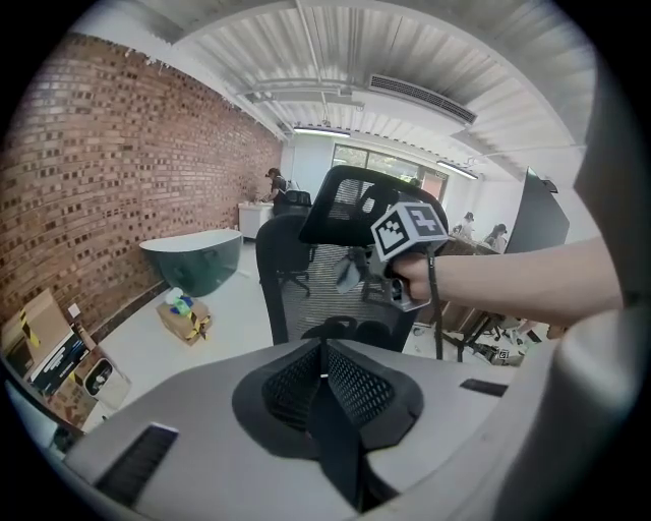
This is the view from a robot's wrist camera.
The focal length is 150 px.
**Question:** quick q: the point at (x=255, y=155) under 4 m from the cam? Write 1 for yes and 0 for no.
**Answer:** 1

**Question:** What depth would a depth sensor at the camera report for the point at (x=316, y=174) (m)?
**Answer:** 3.61

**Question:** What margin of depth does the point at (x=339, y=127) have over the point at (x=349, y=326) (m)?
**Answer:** 2.49

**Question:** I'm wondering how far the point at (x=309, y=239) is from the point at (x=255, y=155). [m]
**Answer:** 3.20

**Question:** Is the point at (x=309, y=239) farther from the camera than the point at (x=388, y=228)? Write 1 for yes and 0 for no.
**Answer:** 1

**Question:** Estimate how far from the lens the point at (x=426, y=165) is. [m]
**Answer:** 3.23

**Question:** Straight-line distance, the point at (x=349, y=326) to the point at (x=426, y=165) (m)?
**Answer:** 4.62

